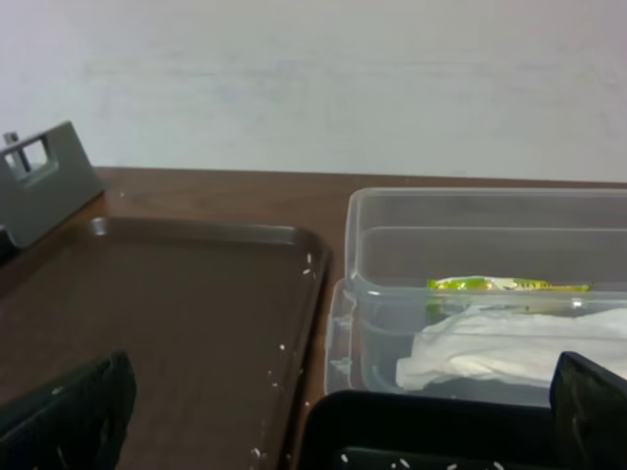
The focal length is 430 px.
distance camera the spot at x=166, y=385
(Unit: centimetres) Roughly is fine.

30 centimetres

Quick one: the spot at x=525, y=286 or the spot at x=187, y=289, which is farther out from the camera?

the spot at x=187, y=289

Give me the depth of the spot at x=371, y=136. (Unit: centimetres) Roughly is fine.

59 centimetres

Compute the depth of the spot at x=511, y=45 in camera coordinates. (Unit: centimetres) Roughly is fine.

50 centimetres

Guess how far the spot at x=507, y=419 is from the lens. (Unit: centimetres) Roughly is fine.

23 centimetres

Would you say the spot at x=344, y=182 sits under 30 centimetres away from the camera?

no

